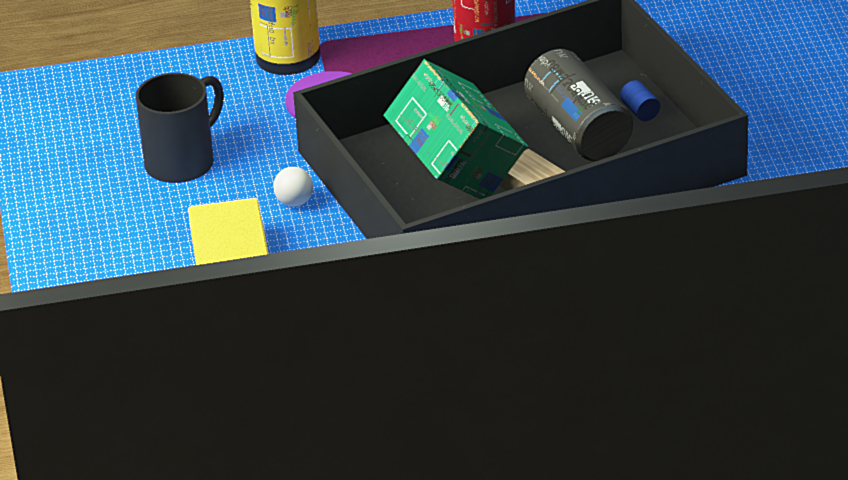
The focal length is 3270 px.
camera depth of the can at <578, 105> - 11ft
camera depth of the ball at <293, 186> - 11ft
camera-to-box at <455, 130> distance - 11ft
